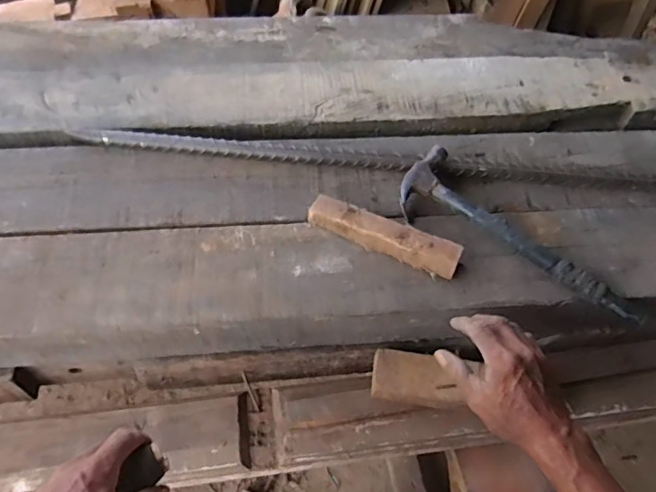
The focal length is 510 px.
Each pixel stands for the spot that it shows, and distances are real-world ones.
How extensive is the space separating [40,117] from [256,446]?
57.8 centimetres

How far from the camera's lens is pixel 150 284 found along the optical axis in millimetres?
621

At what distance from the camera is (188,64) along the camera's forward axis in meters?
0.863

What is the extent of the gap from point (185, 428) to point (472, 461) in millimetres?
377

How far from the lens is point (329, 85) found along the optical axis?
33.01 inches

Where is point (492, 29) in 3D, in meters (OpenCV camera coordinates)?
(0.299, -0.394, 0.954)

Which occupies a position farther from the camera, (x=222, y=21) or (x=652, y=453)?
(x=652, y=453)

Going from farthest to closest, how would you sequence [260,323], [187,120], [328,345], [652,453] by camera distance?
[652,453] → [187,120] → [328,345] → [260,323]

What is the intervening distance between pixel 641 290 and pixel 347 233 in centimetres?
37.2

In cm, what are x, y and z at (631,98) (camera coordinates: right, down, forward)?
(48.5, -23.5, 83.6)

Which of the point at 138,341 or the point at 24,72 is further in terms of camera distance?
the point at 24,72

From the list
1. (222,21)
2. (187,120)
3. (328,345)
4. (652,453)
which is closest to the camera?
(328,345)

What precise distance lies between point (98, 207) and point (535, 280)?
0.585m

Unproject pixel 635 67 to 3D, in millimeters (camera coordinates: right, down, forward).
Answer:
(510, -295, 870)

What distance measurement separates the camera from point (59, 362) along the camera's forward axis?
660 mm

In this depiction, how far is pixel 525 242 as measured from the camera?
0.649 metres

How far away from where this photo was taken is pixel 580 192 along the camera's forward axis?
0.740m

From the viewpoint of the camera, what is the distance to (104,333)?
0.591 m

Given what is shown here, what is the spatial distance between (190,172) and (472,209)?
0.393 metres

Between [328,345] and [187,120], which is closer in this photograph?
[328,345]

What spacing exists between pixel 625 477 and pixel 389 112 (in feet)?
4.184

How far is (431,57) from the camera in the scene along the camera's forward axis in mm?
918

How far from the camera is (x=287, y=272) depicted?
642 mm
